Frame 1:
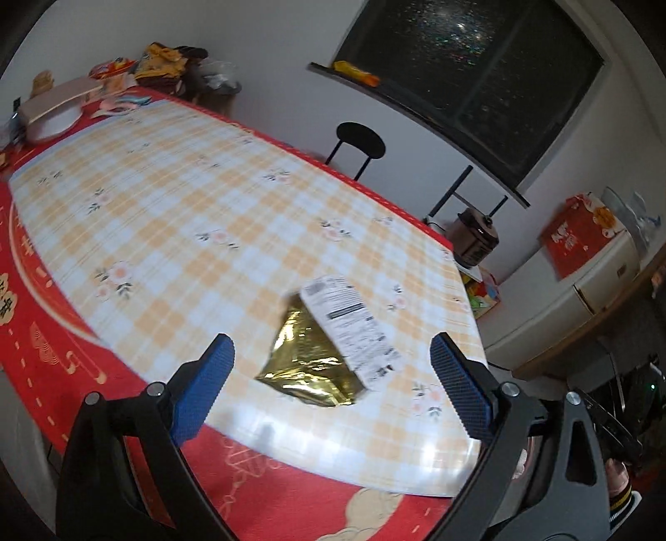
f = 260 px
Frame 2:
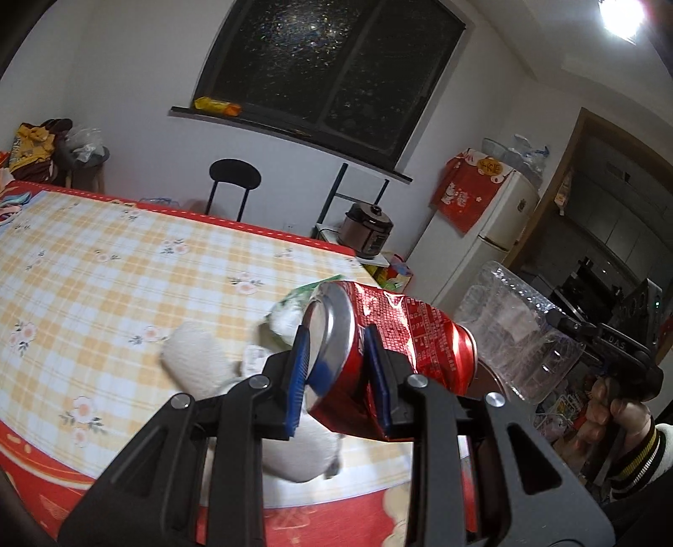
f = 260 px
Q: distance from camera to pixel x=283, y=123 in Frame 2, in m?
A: 1.280
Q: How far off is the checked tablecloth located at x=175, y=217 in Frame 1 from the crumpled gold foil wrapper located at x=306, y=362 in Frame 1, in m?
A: 0.298
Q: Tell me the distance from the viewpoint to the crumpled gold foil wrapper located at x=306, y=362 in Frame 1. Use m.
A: 0.280
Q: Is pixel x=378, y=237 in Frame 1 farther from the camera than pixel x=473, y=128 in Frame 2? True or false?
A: False.
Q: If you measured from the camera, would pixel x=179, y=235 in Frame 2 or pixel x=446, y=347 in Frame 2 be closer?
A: pixel x=446, y=347 in Frame 2
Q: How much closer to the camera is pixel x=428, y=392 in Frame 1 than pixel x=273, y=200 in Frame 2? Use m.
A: 1.139
